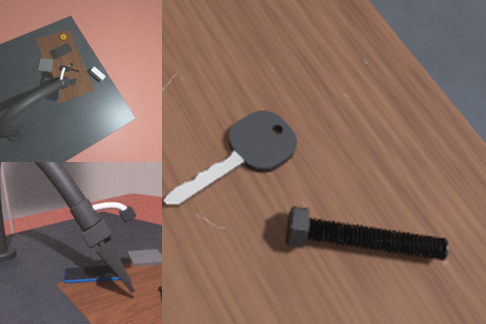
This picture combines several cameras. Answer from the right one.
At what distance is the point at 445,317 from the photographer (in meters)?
0.169

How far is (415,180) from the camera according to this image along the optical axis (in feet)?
0.634

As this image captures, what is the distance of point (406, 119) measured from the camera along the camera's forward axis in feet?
0.679

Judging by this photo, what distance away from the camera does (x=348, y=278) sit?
0.556ft
